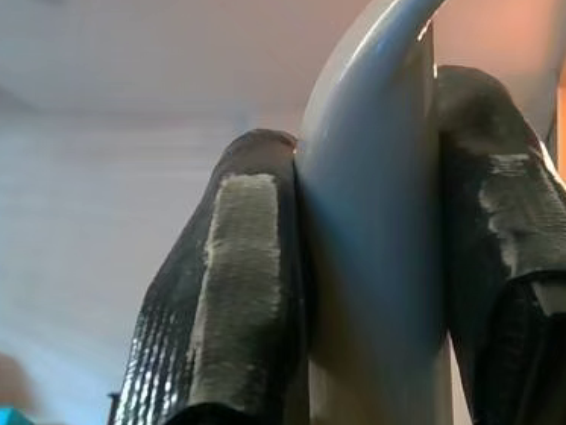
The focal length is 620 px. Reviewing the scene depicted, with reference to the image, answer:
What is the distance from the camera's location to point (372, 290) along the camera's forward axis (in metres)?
0.077

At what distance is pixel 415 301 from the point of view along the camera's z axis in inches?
3.02

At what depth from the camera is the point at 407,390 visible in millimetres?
82

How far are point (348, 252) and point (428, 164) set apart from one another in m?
0.015

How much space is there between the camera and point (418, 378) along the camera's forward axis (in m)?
0.081

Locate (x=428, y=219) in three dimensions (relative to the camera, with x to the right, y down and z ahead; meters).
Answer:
(0.018, 0.001, 0.075)

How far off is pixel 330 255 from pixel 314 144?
0.046 ft

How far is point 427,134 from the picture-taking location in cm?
7.5

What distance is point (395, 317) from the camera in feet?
0.254

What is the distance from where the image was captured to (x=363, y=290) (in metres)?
0.077

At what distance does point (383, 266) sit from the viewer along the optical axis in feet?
0.248

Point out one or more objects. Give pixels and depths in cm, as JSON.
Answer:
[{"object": "dustpan handle", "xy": [380, 211], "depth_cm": 7.4}]

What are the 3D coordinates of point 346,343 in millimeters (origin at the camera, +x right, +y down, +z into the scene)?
(8, 17, 80)
